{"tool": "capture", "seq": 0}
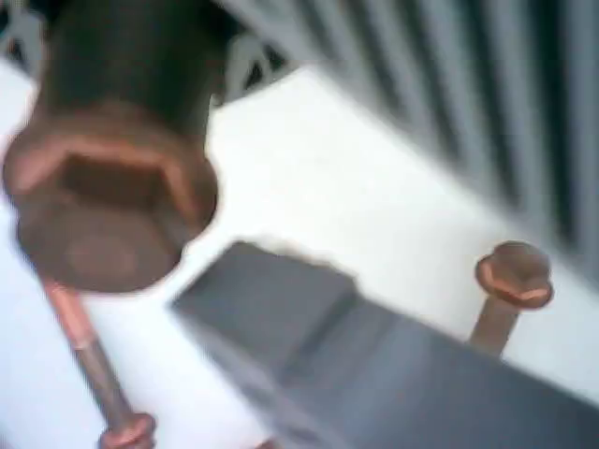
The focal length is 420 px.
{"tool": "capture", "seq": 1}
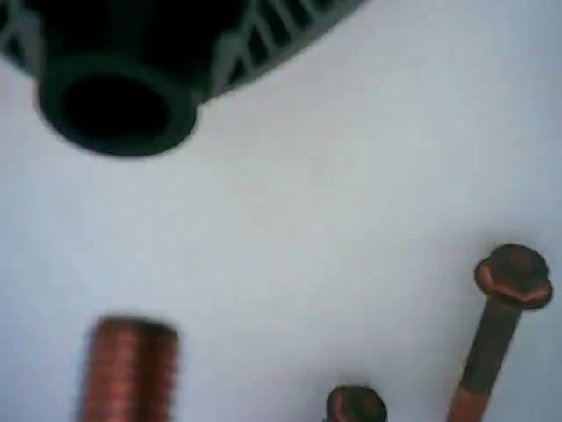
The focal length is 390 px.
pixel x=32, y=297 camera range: 201 millimetres
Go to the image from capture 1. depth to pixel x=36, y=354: 187 millimetres
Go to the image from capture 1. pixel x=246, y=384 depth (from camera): 202 millimetres
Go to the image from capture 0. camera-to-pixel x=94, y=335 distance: 204 millimetres
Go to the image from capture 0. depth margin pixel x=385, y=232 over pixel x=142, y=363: 93 millimetres
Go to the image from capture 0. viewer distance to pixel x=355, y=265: 281 millimetres
